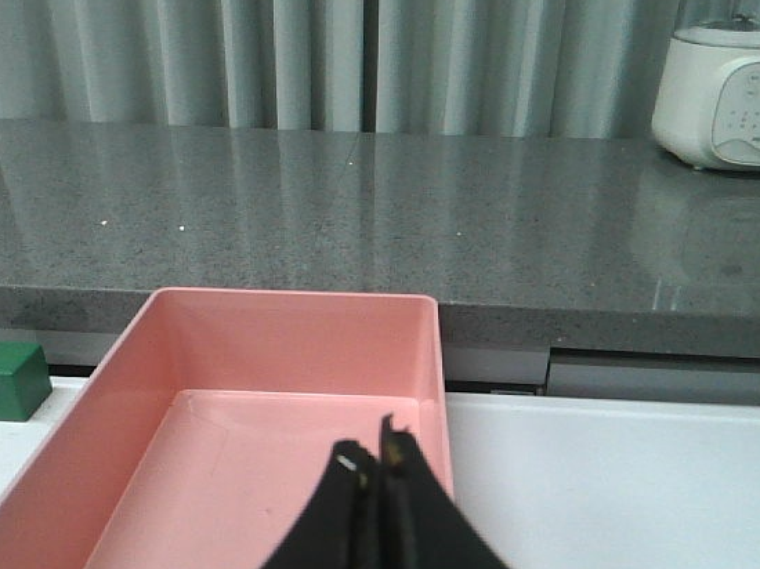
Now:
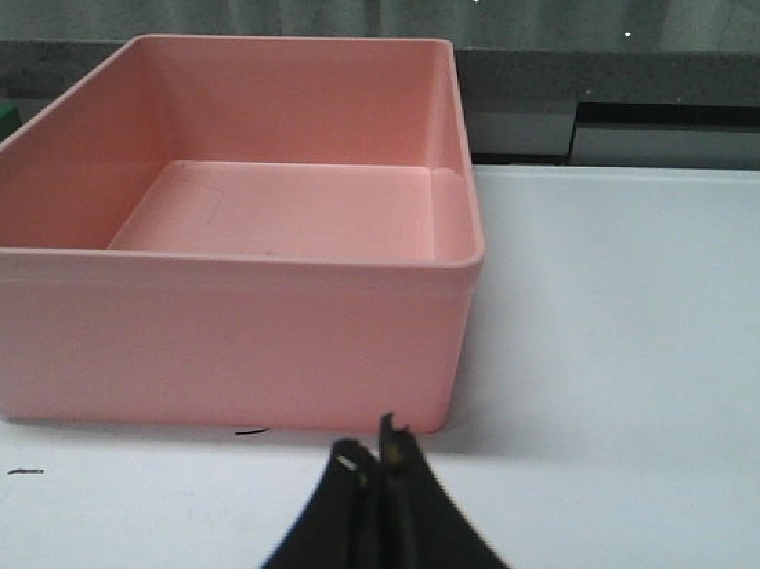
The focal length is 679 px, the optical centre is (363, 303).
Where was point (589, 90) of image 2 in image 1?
[560, 338]
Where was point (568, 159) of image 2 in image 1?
[544, 389]
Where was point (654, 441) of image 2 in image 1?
out of view
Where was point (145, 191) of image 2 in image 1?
[156, 430]
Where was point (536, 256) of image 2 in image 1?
[516, 511]
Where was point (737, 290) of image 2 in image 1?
[699, 557]
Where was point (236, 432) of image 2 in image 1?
out of view
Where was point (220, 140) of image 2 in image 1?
[226, 373]
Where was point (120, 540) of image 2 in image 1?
out of view
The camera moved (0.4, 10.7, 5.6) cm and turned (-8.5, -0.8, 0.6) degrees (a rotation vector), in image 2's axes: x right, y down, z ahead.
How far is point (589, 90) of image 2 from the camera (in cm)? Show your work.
In image 1: (560, 338)
Lens distortion: small
Without the rotation = (560, 338) rotated by (8.5, 0.8, -0.6) degrees = (571, 235)
Parallax in y = 235 − 90 = 145 px
Pixels from centre = 235 − 303 = -68 px
Depth = (focal length × move down − pixels from centre × move ahead) ÷ parallax = (679 × 10.7 − (-68) × 5.6) ÷ 145 = (7265.3 − (-380.8)) ÷ 145 = 7646.1 ÷ 145 = 52.7 cm
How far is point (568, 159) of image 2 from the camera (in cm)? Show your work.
In image 1: (544, 389)
Lens distortion: small
Without the rotation = (544, 389) rotated by (8.5, 0.8, -0.6) degrees = (553, 286)
Parallax in y = 286 − 159 = 127 px
Pixels from centre = 286 − 303 = -17 px
Depth = (focal length × move down − pixels from centre × move ahead) ÷ parallax = (679 × 10.7 − (-17) × 5.6) ÷ 127 = (7265.3 − (-95.2)) ÷ 127 = 7360.5 ÷ 127 = 58.0 cm
